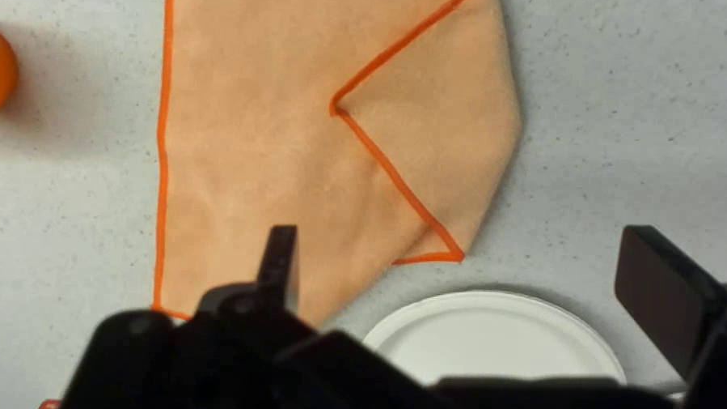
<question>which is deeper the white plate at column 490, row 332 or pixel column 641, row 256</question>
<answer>the white plate at column 490, row 332</answer>
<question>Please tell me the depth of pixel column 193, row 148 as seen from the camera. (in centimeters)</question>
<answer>35.0 centimeters</answer>
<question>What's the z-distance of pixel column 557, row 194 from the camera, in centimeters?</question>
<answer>34.9 centimeters</answer>
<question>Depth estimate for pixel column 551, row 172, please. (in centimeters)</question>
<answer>34.2 centimeters</answer>
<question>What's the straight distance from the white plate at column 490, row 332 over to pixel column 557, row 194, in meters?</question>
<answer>0.104 meters</answer>
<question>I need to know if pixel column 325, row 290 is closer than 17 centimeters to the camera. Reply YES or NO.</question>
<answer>NO</answer>
